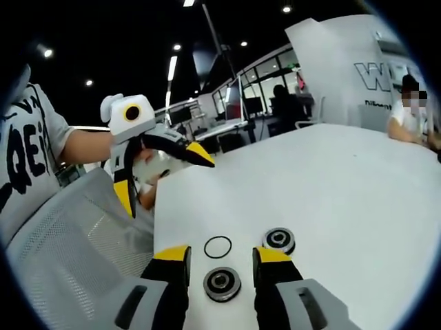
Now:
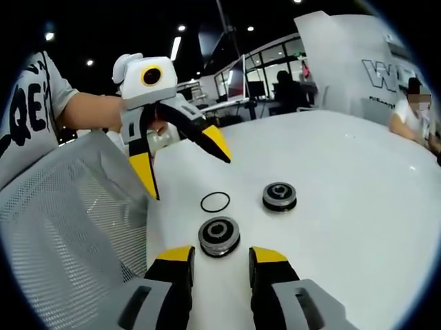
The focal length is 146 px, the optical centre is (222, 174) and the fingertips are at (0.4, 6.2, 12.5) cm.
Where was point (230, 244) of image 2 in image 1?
[232, 292]
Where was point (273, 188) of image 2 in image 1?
[273, 236]
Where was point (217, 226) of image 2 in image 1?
[220, 277]
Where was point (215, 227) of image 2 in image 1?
[218, 279]
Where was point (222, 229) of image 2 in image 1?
[224, 280]
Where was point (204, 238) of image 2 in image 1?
[209, 287]
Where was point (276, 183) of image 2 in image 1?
[276, 230]
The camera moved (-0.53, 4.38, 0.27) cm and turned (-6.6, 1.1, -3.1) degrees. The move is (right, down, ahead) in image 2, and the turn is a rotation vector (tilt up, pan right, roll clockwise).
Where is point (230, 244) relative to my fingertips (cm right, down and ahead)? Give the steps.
Match in image 1: (232, 292)
Lens distortion: too large to triangulate
Depth ≈ 12.4 cm
Right of the camera ≈ 0.7 cm
Down from the camera ≈ 6.6 cm
From the fingertips = (right, down, depth) − fingertips = (0.7, 6.6, 12.4) − (0.4, 6.2, 12.5) = (0.3, 0.4, -0.1) cm
Between the fingers? yes
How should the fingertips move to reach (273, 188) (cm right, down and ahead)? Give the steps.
Match in image 1: (273, 236)
Lens distortion: too large to triangulate
Depth ≈ 17.0 cm
Right of the camera ≈ 6.3 cm
Down from the camera ≈ 1.8 cm
From the fingertips = (right, down, depth) − fingertips = (6.3, 1.8, 17.0) − (0.4, 6.2, 12.5) = (5.9, -4.4, 4.5) cm
Between the fingers? no
